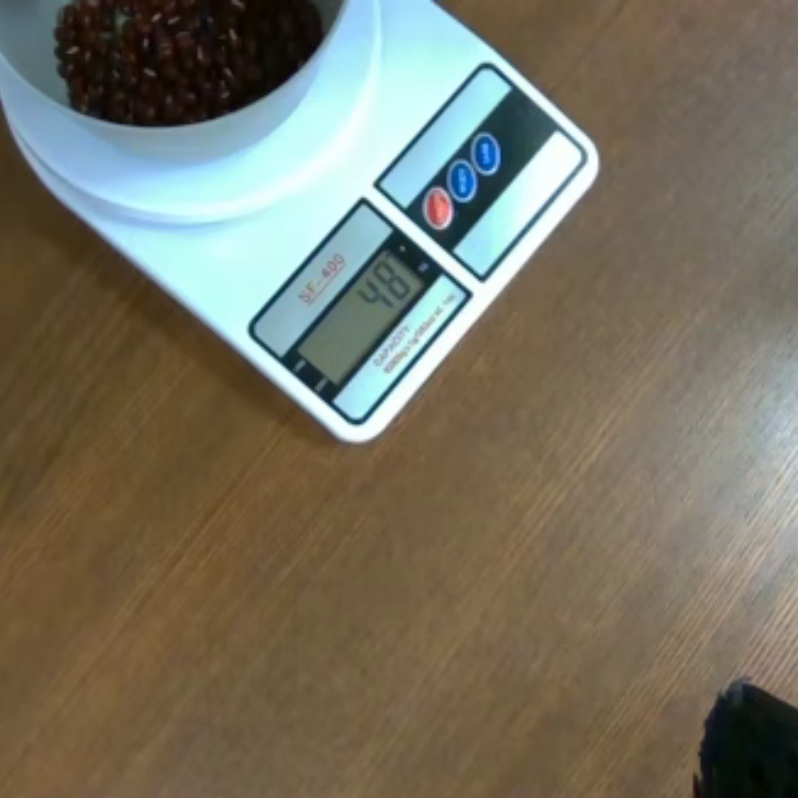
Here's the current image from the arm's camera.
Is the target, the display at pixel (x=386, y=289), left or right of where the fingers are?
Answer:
The display at pixel (x=386, y=289)? right.
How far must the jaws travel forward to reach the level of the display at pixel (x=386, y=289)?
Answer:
222 mm.
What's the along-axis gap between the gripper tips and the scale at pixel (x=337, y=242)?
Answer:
228 mm or so.
